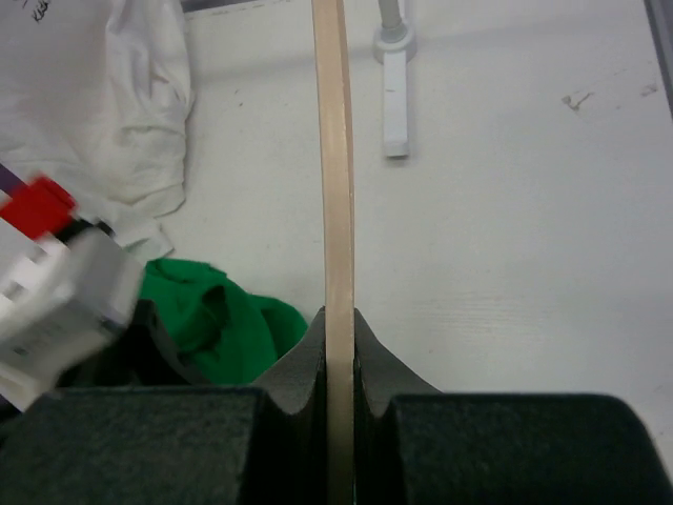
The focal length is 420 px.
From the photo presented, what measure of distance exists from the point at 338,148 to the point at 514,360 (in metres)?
0.376

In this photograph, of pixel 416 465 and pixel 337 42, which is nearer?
pixel 416 465

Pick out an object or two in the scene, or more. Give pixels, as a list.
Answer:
- hanger (334, 158)

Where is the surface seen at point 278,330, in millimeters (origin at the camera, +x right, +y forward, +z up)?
(-70, 436, -76)

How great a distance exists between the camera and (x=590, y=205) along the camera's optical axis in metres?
0.446

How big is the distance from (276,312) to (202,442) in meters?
0.417

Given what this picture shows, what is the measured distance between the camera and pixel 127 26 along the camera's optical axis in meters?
0.533

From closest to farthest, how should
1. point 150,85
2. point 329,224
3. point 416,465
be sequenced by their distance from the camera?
1. point 416,465
2. point 329,224
3. point 150,85

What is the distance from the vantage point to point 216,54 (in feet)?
2.123

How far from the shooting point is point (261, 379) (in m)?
0.089

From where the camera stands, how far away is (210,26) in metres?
0.671

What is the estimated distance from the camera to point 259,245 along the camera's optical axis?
51.6cm

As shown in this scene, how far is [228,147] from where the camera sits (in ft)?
1.898

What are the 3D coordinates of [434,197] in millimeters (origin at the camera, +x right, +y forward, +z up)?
(106, 487, 73)

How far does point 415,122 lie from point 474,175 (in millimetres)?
106

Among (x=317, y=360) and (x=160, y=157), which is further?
(x=160, y=157)

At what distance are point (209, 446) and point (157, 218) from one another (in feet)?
1.935

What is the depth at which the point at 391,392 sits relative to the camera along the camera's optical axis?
81mm
